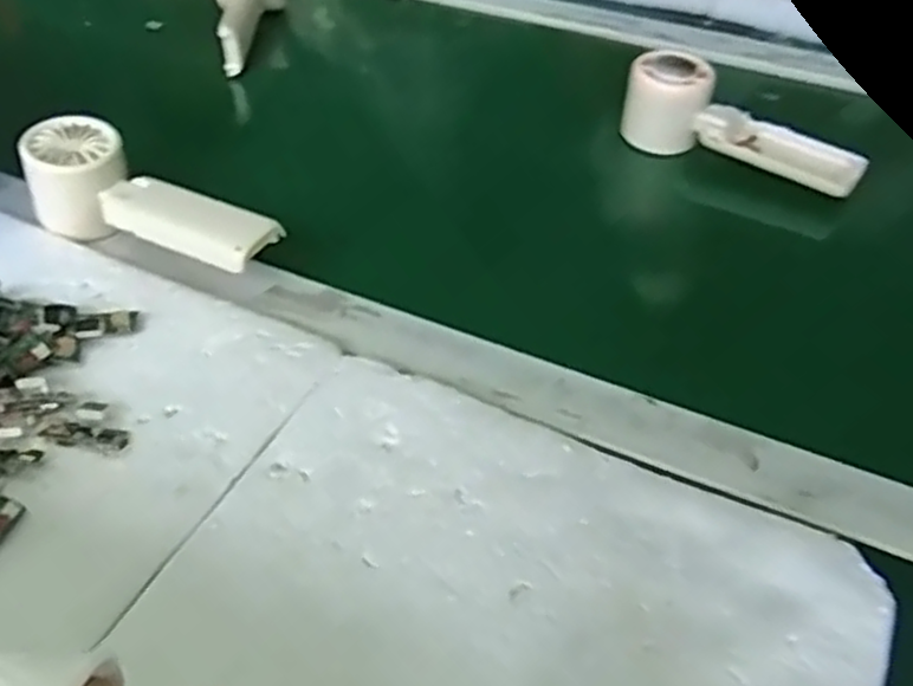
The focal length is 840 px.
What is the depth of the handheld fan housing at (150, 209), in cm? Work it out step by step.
Edges: (18, 138), (243, 270)
Real size: about 15.2 cm
Apparent size = sqrt((243 - 18)^2 + (270 - 138)^2) = 261 px
Depth = focal length * real size / apparent size = 840 * 15.2 / 261 = 48.9 cm
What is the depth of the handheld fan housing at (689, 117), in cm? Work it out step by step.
Edges: (623, 102), (868, 161)
Real size: about 17.3 cm
Apparent size = sqrt((868 - 623)^2 + (161 - 102)^2) = 252 px
Depth = focal length * real size / apparent size = 840 * 17.3 / 252 = 57.7 cm
